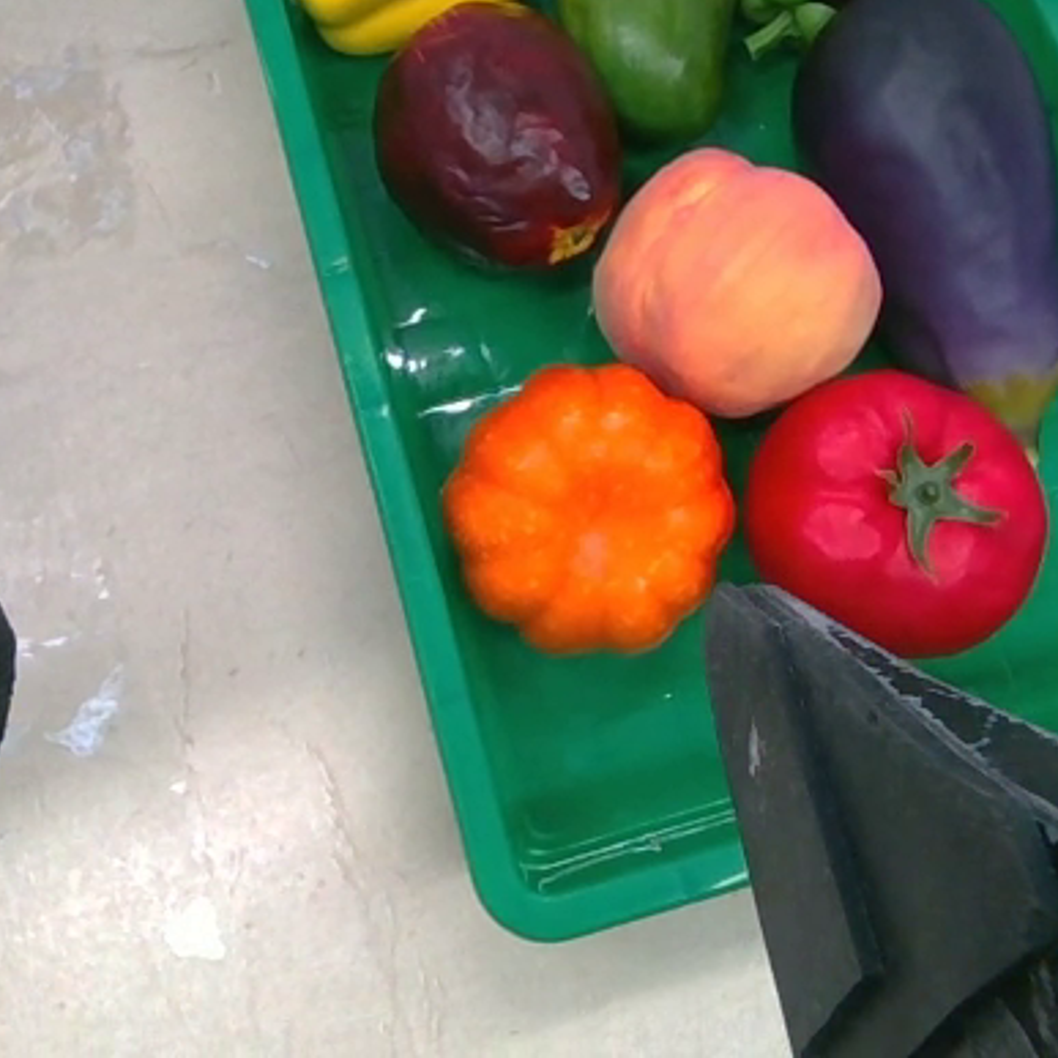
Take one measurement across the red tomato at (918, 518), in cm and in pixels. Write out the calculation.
Physical span ~ 7.8 cm
Edge pixels: (770, 434), (1032, 582)
Span in the image = sqrt((1032 - 770)**2 + (582 - 434)**2) = 301 px
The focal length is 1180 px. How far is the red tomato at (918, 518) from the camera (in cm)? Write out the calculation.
Depth = focal length * physical span / span in the image = 1180 * 7.8 / 301 = 30.6 cm
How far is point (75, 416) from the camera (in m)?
0.392
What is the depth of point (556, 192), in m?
0.343
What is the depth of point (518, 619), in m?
0.326
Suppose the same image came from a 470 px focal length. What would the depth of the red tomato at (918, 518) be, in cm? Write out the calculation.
Depth = focal length * physical span / span in the image = 470 * 7.8 / 301 = 12.2 cm
